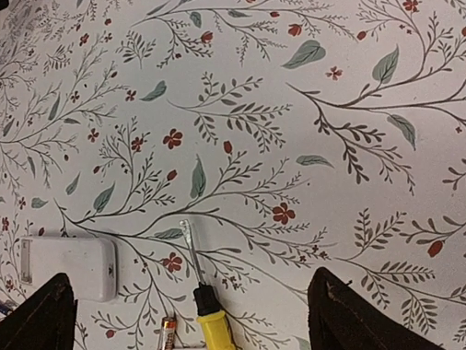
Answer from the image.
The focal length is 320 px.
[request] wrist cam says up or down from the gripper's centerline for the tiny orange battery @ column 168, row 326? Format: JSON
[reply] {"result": "down"}
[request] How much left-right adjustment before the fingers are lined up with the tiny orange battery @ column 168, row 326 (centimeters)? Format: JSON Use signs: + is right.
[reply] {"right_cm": -1.4}
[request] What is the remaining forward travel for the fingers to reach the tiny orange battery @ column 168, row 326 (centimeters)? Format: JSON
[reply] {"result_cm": 5.4}
